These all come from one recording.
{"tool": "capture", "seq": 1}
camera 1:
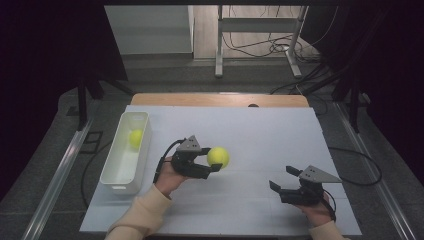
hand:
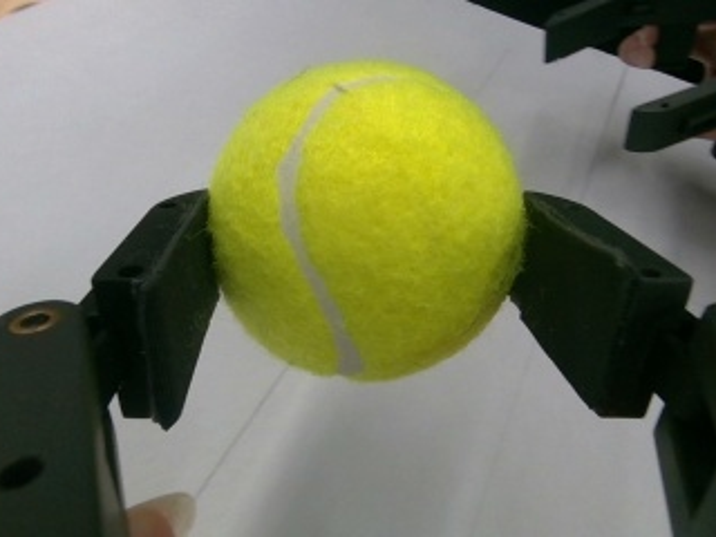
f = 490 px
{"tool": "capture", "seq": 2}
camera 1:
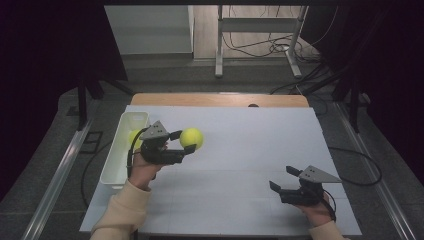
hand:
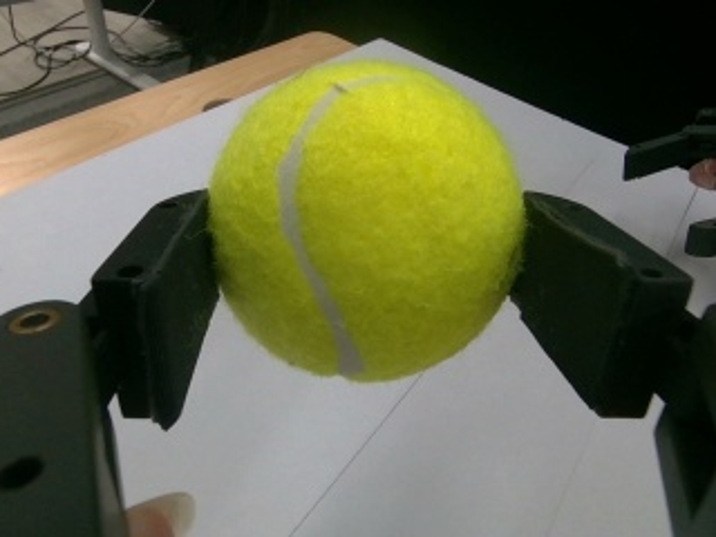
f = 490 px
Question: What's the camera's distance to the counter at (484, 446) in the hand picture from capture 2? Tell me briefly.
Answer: Estimated at 0.262 m.

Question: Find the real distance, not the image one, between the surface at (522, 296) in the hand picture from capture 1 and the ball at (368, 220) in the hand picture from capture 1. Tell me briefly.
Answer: approx 0.039 m

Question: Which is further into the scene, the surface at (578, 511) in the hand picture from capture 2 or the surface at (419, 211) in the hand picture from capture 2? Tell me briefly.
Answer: Looks like the surface at (578, 511) in the hand picture from capture 2.

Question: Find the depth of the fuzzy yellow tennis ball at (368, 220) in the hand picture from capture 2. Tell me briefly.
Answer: About 0.070 m from the camera.

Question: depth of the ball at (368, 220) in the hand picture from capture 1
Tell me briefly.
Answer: Depth: 0.069 m.

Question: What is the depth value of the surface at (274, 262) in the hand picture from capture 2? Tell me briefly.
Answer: The surface at (274, 262) in the hand picture from capture 2 sits about 0.073 m away.

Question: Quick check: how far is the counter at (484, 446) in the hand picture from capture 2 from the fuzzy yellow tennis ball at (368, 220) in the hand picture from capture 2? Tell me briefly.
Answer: About 0.227 m, straight-line.

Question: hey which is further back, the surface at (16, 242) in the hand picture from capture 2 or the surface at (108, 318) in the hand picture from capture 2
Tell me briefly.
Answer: The surface at (16, 242) in the hand picture from capture 2 is the farther one.

